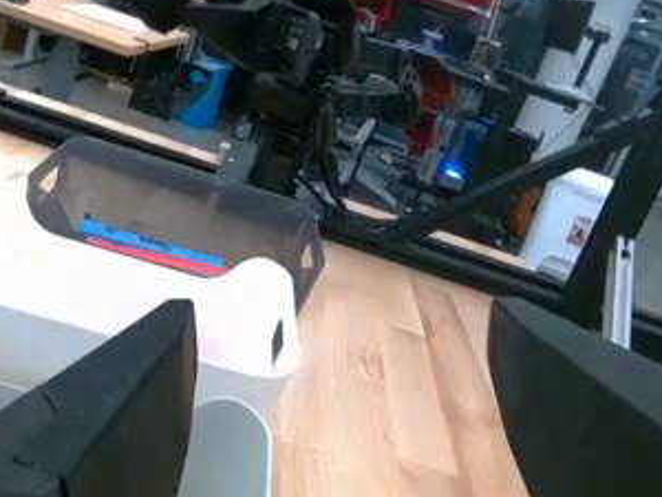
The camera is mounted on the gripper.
- farther target (the spot at pixel (612,129), the spot at pixel (166,473)): the spot at pixel (612,129)
- farther target (the spot at pixel (621,398), the spot at pixel (65,321)): the spot at pixel (65,321)
- farther target (the spot at pixel (543,129), the spot at pixel (1,434)): the spot at pixel (543,129)
- distance from camera to the spot at pixel (58,458): 60 mm
- the spot at pixel (58,458) / the spot at pixel (612,129) distance: 767 mm
